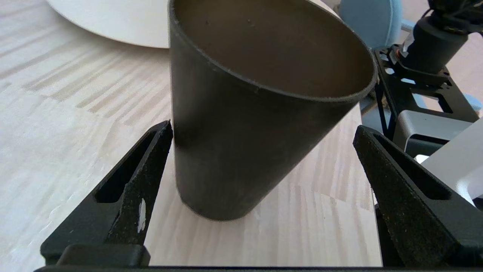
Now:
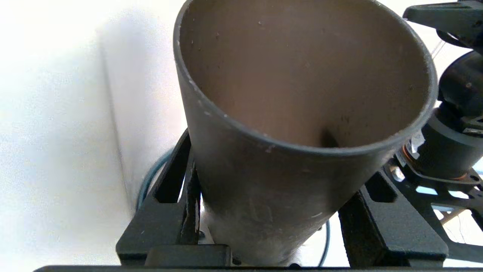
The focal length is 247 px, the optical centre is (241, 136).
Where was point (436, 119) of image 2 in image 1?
[425, 23]
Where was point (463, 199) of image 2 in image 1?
[435, 88]
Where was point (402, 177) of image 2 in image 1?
[392, 72]
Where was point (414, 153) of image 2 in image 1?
[404, 52]
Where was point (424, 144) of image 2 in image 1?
[413, 43]
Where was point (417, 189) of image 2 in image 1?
[402, 80]
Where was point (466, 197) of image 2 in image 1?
[437, 88]
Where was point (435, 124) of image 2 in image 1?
[424, 25]
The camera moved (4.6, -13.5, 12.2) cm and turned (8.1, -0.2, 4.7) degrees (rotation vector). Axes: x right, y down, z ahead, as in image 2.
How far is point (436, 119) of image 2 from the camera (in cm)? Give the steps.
In image 1: (425, 23)
Lens distortion: small
With the camera's turn undone = (425, 23) rotated by (-8.1, 0.2, -4.7) degrees = (408, 49)
Shift in y = 49 − 119 = -70 px
Pixels from centre = 49 − 136 = -87 px
Depth = (focal length × move down − pixels from centre × move ahead) ÷ shift = (247 × (-13.5) − (-87) × 12.2) ÷ (-70) = (-3334.5 − (-1061.4)) ÷ (-70) = -2273.1 ÷ (-70) = 32.5 cm
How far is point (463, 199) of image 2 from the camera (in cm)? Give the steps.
In image 1: (435, 88)
Lens distortion: small
With the camera's turn undone = (435, 88) rotated by (-8.1, 0.2, -4.7) degrees = (429, 108)
Shift in y = 108 − 199 = -91 px
Pixels from centre = 108 − 136 = -28 px
Depth = (focal length × move down − pixels from centre × move ahead) ÷ shift = (247 × (-13.5) − (-28) × 12.2) ÷ (-91) = (-3334.5 − (-341.6)) ÷ (-91) = -2992.9 ÷ (-91) = 32.9 cm
